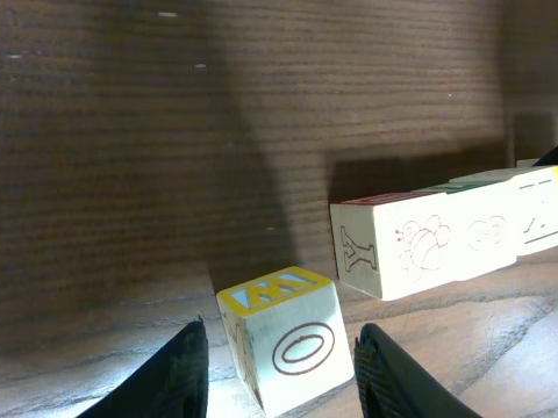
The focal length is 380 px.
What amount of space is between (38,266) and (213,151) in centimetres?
6.1

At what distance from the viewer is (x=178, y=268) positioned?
0.396 feet

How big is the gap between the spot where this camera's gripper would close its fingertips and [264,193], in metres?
0.054

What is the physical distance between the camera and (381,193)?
5.95 inches

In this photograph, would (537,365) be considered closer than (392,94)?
No

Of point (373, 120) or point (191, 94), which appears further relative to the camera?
point (373, 120)

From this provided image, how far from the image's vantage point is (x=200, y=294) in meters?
0.124

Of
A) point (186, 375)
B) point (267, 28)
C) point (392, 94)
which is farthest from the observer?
point (392, 94)

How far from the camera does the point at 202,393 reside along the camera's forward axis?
0.296ft

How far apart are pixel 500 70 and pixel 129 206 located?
174mm

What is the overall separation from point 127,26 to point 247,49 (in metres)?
0.038

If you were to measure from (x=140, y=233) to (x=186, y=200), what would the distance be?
18 millimetres

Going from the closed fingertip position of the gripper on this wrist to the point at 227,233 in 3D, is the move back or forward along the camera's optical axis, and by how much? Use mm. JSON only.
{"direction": "forward", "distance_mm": 32}

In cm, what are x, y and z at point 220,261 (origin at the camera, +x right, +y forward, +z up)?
(-2.0, 12.6, -1.8)

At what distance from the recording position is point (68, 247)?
109 mm

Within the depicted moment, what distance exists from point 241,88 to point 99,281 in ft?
0.249

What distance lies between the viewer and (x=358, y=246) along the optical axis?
0.126 meters

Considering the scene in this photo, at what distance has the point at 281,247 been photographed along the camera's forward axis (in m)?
0.135

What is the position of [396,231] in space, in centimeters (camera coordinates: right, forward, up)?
(3.7, 11.8, -0.7)

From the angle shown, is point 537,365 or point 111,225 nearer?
point 111,225

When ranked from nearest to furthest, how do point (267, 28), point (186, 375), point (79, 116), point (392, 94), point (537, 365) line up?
1. point (186, 375)
2. point (79, 116)
3. point (267, 28)
4. point (392, 94)
5. point (537, 365)

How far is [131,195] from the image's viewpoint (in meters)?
0.115

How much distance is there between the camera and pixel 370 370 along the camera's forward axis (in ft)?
0.262

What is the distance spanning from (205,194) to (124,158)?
0.087 ft

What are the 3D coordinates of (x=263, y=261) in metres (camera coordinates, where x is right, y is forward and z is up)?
(-0.005, 0.132, -0.018)

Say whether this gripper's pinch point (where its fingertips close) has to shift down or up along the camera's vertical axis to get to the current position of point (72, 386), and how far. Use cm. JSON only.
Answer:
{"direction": "down", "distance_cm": 1.8}

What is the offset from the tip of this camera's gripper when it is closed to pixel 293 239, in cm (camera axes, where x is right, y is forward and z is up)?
(0.5, 4.1, 2.3)
